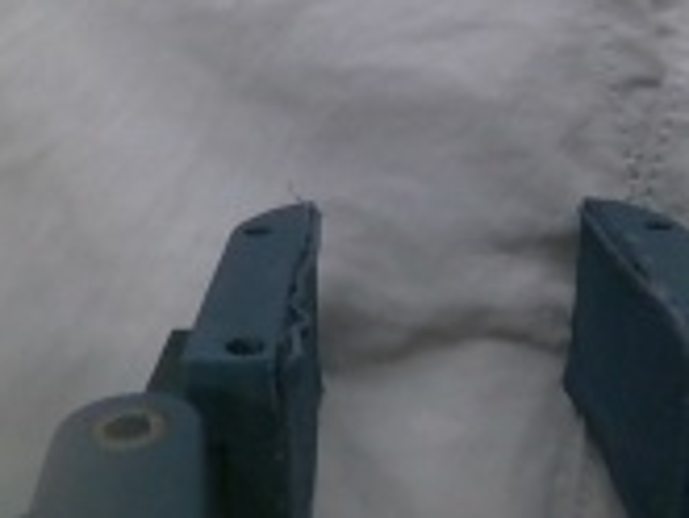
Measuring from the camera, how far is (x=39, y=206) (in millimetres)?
163

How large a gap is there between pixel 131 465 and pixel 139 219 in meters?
0.096

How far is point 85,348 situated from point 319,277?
4.0 cm

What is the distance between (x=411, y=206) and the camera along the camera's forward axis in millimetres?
139

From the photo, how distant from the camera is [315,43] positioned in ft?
0.539

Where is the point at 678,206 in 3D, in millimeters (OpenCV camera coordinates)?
(45, -7, 122)

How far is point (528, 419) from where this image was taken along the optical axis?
0.114m

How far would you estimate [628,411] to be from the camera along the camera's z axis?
89 millimetres

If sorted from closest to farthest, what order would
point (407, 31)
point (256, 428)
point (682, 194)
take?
point (256, 428), point (682, 194), point (407, 31)

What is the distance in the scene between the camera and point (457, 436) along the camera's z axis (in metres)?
0.114

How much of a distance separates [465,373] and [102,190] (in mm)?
76

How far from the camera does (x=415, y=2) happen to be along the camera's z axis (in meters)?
0.163

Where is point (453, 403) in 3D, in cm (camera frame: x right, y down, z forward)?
(1.4, 1.9, 11.8)

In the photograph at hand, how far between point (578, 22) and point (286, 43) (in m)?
0.053

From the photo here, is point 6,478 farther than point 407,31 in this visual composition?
No

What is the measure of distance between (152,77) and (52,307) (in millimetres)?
49

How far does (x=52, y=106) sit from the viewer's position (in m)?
0.172

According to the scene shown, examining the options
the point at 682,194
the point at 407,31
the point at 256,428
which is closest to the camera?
the point at 256,428

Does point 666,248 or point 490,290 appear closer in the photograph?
point 666,248

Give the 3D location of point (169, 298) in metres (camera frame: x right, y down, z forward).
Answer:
(-0.028, 0.006, 0.146)

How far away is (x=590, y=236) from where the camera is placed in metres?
0.101

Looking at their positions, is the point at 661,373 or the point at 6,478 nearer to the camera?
the point at 661,373

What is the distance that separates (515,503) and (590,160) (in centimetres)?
5.3
